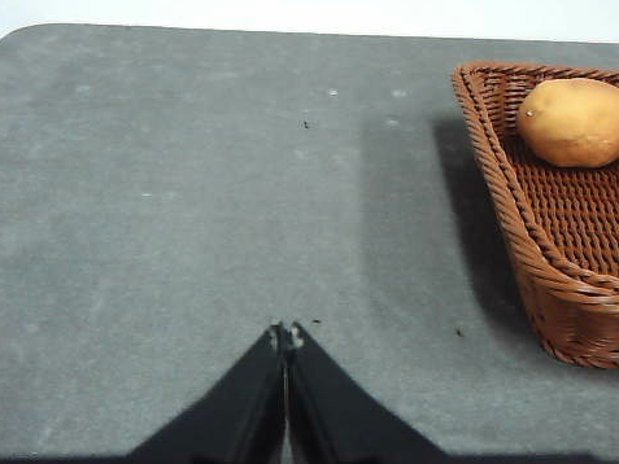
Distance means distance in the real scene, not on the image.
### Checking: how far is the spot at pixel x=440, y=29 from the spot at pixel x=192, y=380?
59.5 cm

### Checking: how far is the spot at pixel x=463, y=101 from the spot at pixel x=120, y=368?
27.7 cm

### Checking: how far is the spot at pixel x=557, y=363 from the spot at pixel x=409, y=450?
23.7 cm

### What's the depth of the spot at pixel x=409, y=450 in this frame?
8.0 cm

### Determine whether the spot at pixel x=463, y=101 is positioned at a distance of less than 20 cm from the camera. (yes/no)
no

